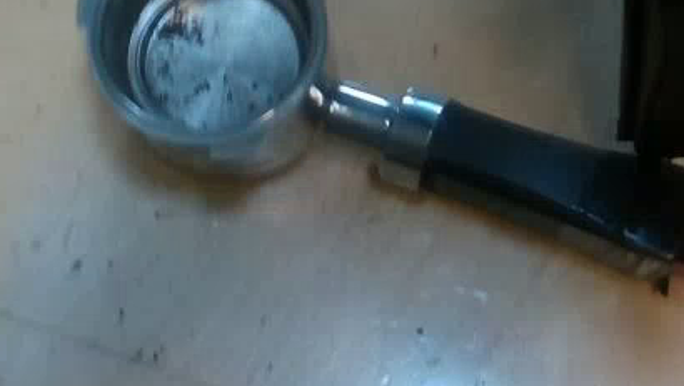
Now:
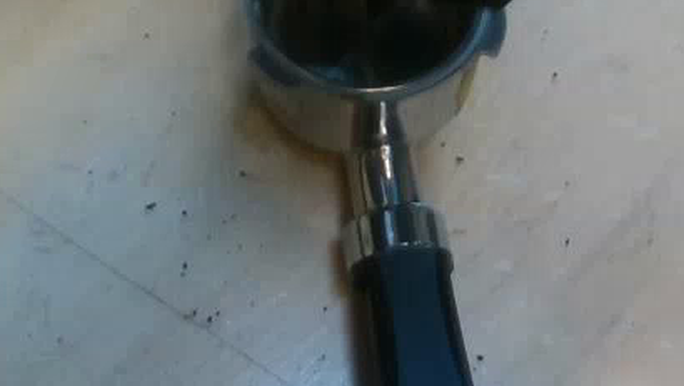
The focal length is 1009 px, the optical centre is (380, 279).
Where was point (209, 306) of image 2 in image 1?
[152, 344]
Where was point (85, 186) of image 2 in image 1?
[13, 260]
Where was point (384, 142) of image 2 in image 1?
moved
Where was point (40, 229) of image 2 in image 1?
out of view
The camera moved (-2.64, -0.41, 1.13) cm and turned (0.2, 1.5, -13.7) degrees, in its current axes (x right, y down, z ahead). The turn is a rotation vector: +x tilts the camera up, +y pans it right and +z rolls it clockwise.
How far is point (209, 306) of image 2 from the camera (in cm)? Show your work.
Same point in image 1: (152, 344)
Lens distortion: small
With the camera's turn undone = (152, 344) rotated by (-0.2, -1.5, 13.7) degrees = (115, 289)
Disparity in x = 115 - 209 = -94 px
Pixels from centre = 115 - 380 = -265 px
Depth = (focal length · move right - pixels from centre · move ahead) / disparity = (1009 · (-2.64) - (-265) · 1.13) / (-94) = (-2663.76 - (-299.45)) / (-94) = -2364.31 / (-94) = 25.2 cm
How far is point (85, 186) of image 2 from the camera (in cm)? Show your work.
Same point in image 1: (13, 260)
Lens distortion: small
With the camera's turn undone = (13, 260) rotated by (-0.2, -1.5, 13.7) degrees = (-2, 173)
Disparity in x = -2 - 85 = -87 px
Pixels from centre = -2 - 380 = -382 px
Depth = (focal length · move right - pixels from centre · move ahead) / disparity = (1009 · (-2.64) - (-382) · 1.13) / (-87) = (-2663.76 - (-431.66)) / (-87) = -2232.1 / (-87) = 25.7 cm
